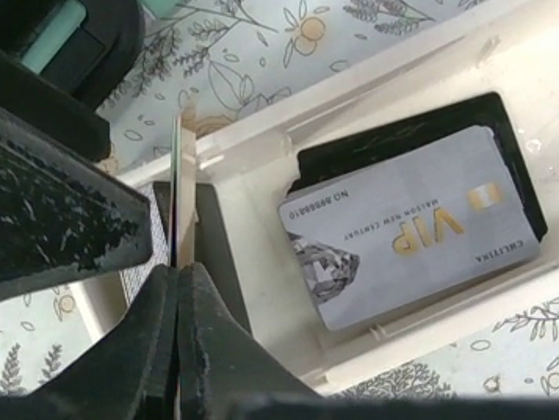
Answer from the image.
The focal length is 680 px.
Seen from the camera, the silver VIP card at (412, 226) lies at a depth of 0.264 metres.
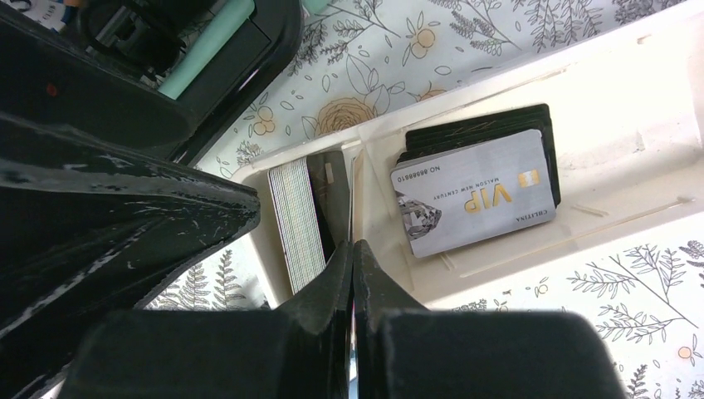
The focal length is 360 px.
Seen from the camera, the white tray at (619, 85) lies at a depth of 0.209 metres.
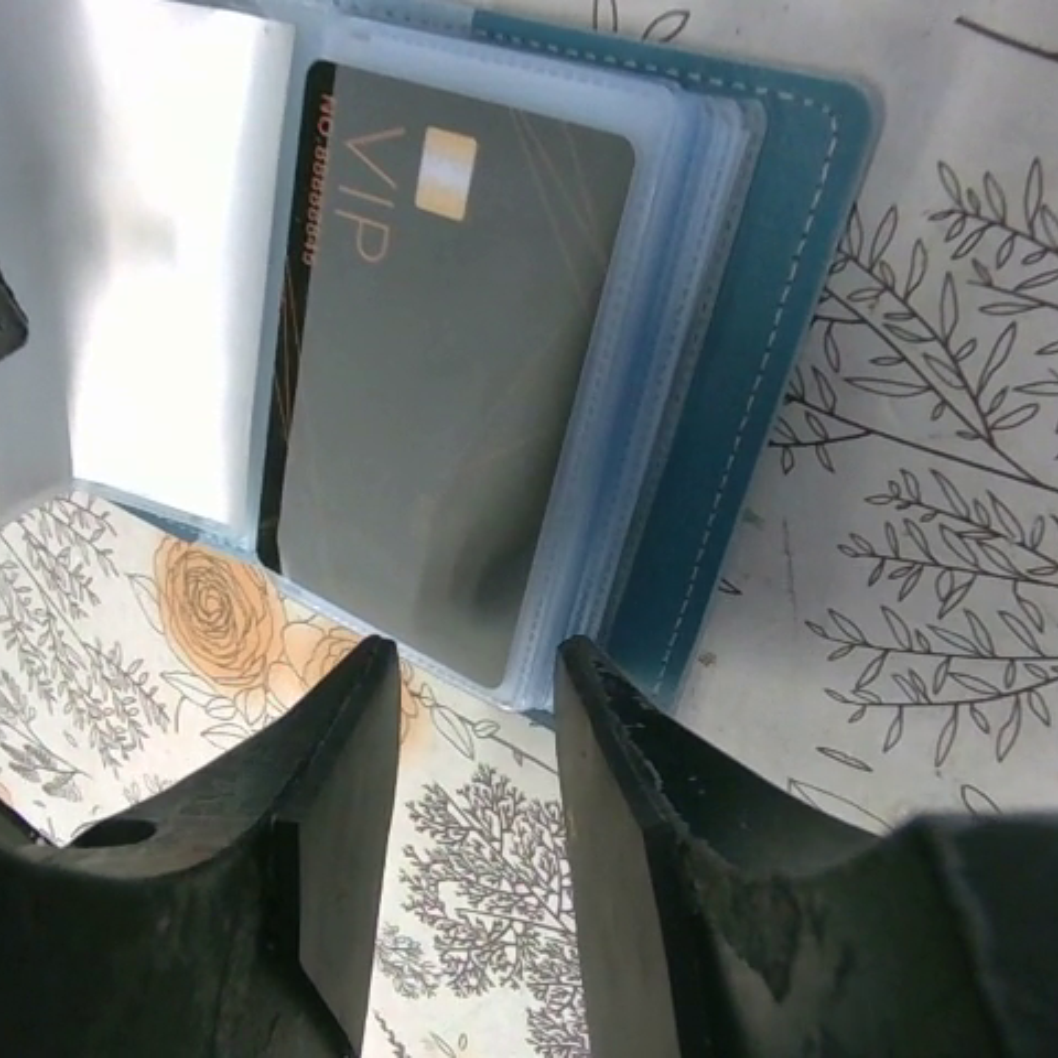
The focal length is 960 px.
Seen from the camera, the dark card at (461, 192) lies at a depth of 0.131 metres.
